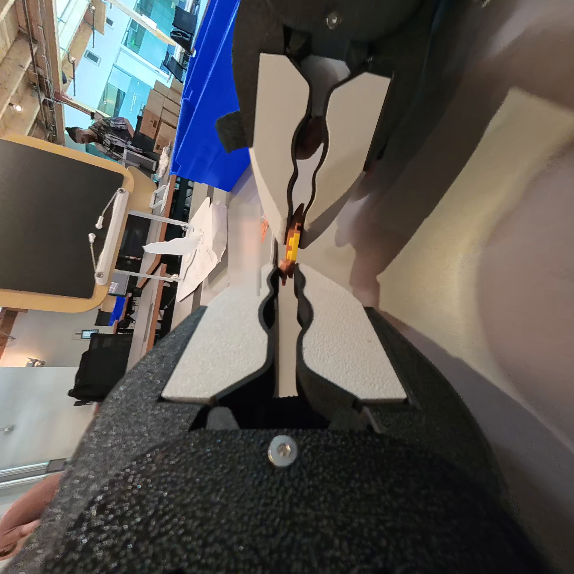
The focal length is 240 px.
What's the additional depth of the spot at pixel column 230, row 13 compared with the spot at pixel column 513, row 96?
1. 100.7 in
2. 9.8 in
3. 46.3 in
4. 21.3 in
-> 2.
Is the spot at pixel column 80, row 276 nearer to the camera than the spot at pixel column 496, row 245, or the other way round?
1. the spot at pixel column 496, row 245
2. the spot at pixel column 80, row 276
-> 1.
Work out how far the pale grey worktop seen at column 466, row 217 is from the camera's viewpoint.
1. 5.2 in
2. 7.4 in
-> 1.
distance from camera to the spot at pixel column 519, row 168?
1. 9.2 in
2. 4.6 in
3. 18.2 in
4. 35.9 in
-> 2.
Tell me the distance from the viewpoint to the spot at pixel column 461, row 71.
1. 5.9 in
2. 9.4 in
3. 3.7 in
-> 1.
